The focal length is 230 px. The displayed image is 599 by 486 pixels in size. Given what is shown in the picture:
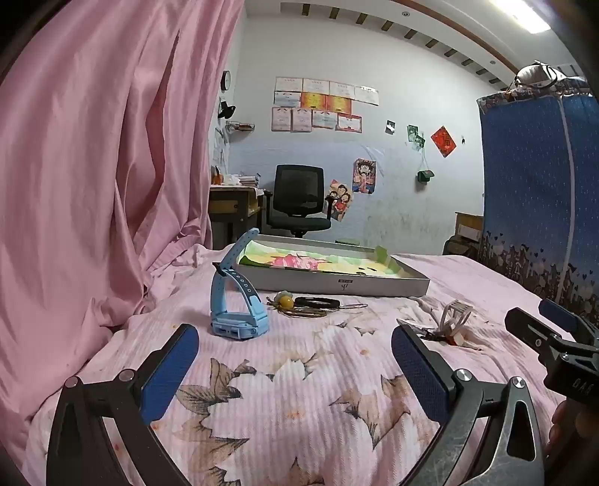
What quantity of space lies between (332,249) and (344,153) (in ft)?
6.403

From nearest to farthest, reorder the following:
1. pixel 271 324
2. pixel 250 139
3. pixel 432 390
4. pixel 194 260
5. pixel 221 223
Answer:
pixel 432 390 < pixel 271 324 < pixel 194 260 < pixel 221 223 < pixel 250 139

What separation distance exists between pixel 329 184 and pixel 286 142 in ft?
2.045

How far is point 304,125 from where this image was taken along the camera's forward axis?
2.070 metres

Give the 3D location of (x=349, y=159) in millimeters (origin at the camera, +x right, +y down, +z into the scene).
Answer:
(555, -1046, 2187)

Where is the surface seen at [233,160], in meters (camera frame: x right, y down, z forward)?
(-0.626, -1.008, 2.110)

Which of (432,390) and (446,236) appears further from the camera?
(446,236)

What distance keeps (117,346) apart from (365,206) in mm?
2415

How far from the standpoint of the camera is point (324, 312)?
254mm

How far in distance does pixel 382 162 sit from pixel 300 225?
1.265 metres

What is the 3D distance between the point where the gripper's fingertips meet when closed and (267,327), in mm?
89

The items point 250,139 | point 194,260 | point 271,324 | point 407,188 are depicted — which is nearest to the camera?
point 271,324

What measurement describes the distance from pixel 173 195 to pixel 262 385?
87.7 centimetres

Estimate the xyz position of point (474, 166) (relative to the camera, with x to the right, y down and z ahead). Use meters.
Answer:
(2.409, -1.273, 2.225)

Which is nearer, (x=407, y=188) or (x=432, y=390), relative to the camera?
(x=432, y=390)

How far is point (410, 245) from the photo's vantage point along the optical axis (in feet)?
8.055

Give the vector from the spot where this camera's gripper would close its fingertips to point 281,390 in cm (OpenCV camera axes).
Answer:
(-1.0, 5.6, 1.2)

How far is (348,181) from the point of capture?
2.249 metres

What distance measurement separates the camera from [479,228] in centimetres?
133.2

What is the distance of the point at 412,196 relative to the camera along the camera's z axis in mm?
2310

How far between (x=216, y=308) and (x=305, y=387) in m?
0.121

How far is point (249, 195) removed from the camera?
3.700 feet

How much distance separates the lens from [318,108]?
6.652ft

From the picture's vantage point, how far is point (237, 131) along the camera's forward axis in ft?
6.683

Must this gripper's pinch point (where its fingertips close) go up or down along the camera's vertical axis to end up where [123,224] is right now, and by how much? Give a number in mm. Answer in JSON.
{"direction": "up", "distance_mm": 105}

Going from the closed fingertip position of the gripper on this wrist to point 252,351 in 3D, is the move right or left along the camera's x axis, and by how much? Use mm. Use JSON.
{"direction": "left", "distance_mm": 36}

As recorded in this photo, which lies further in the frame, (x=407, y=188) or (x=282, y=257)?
(x=407, y=188)
